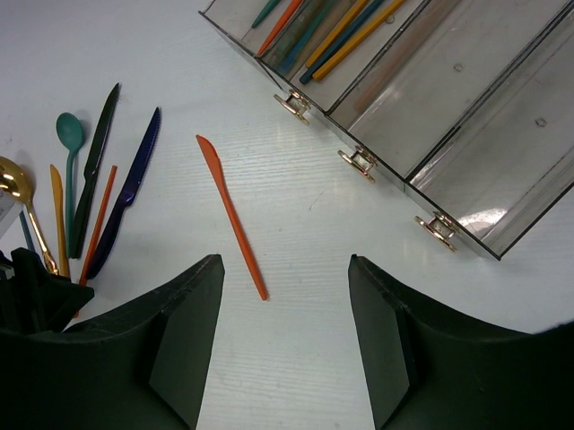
The forward offset of the navy knife at pixel [126, 197] from the gripper's fingertips along the tool axis is 7.7 inches.
Projected onto the approach axis, the distance from the fingertips to the black knife at pixel [104, 124] comes to 10.7 inches.
In the pointing direction, the distance still to close between the jaws and the small metal clasp at pixel [441, 227] is 3.3 inches.
To be level with the teal spoon at pixel [68, 127], the gripper must still advance 10.8 inches.
